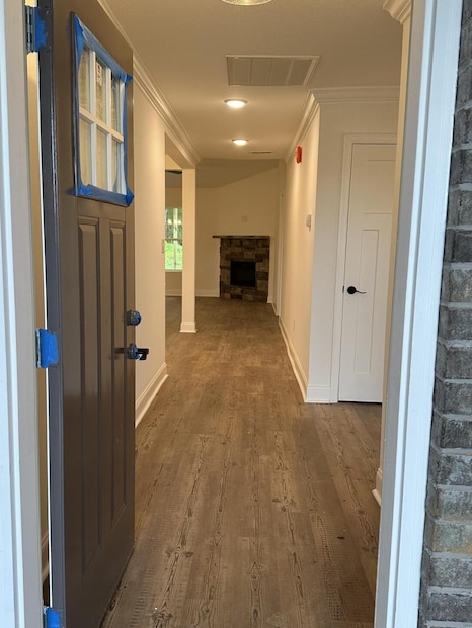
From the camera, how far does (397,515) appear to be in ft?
4.25

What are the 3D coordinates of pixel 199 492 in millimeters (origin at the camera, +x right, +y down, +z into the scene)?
(-199, 962, 2975)

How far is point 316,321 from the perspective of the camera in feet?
15.2

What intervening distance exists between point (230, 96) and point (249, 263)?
7.21 m

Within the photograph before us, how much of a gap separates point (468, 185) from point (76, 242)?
1.03 m

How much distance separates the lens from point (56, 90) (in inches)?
56.5

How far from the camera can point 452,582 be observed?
1.24 meters

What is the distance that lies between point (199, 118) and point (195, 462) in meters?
3.47

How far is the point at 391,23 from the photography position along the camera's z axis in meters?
2.83

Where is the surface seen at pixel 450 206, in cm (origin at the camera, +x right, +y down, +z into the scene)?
(45, -23, 119)

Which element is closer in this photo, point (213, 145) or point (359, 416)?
point (359, 416)

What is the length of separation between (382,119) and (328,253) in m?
1.09

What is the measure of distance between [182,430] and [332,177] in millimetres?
2288

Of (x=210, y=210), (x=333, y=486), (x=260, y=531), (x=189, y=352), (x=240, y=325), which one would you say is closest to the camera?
(x=260, y=531)

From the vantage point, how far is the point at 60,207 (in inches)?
57.6

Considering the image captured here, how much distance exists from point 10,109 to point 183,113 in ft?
13.8

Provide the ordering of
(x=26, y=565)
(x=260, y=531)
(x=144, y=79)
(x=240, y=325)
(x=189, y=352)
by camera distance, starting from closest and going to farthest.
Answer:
(x=26, y=565) → (x=260, y=531) → (x=144, y=79) → (x=189, y=352) → (x=240, y=325)

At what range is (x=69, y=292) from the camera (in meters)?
1.54

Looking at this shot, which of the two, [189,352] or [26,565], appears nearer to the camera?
[26,565]

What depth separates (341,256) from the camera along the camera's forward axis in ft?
14.9

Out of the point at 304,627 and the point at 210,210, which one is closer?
the point at 304,627

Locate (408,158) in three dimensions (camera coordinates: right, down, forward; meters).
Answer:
(0.39, -0.35, 1.27)

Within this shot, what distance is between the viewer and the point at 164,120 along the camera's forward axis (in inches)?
196
